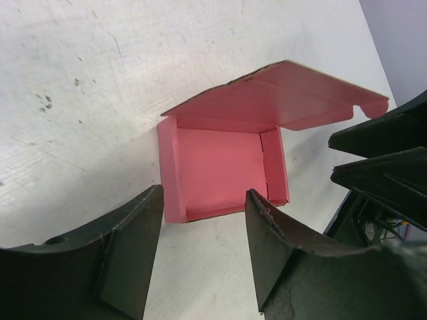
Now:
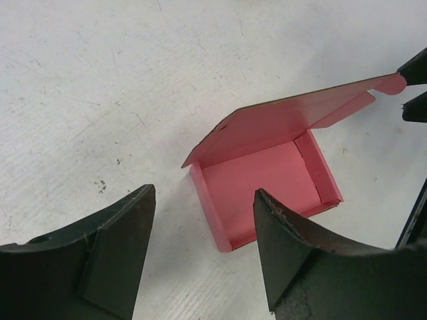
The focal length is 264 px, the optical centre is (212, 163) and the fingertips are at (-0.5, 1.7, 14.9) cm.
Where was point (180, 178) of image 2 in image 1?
[145, 130]
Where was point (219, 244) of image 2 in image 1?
[169, 213]
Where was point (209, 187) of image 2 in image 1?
[179, 152]
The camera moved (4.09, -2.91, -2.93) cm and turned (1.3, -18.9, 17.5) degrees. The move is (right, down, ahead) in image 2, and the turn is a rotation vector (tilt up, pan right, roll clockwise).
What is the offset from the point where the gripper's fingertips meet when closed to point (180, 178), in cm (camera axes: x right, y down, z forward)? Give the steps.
In image 1: (145, 130)
Lens distortion: small
Without the rotation = (145, 130) rotated by (-1.3, 18.9, -17.5) degrees = (227, 145)
Shift in x = 227 − 180 = 47 px
Pixels from centre = 227 − 212 = 15 px
Depth = (focal length × move right − pixels from centre × move ahead) ÷ shift = (264 × 4.09 − 15 × (-2.93)) ÷ 47 = (1079.76 − (-43.95)) ÷ 47 = 1123.71 ÷ 47 = 23.9 cm
Right of the camera = (x − centre x) × depth ÷ focal length = (180 − 212) × 23.9 ÷ 264 = -2.9 cm
Down from the camera = (y − centre y) × depth ÷ focal length = (178 − 163) × 23.9 ÷ 264 = 1.4 cm
From the fingertips = (right, down, depth) − fingertips = (-2.9, 1.4, 23.9) − (-0.5, 1.7, 14.9) = (-2.4, -0.3, 9.0) cm
Between the fingers? no
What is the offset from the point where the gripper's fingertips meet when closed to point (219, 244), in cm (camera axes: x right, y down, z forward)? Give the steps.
In image 1: (169, 213)
Lens distortion: small
Without the rotation = (169, 213) rotated by (-1.3, 18.9, -17.5) degrees = (274, 217)
Shift in x = 274 − 219 = 55 px
Pixels from centre = 274 − 212 = 62 px
Depth = (focal length × move right − pixels from centre × move ahead) ÷ shift = (264 × 4.09 − 62 × (-2.93)) ÷ 55 = (1079.76 − (-181.66)) ÷ 55 = 1261.42 ÷ 55 = 22.9 cm
Right of the camera = (x − centre x) × depth ÷ focal length = (219 − 212) × 22.9 ÷ 264 = 0.6 cm
Down from the camera = (y − centre y) × depth ÷ focal length = (244 − 163) × 22.9 ÷ 264 = 7.0 cm
From the fingertips = (right, down, depth) − fingertips = (0.6, 7.0, 22.9) − (-0.5, 1.7, 14.9) = (1.1, 5.3, 8.0) cm
Between the fingers? no
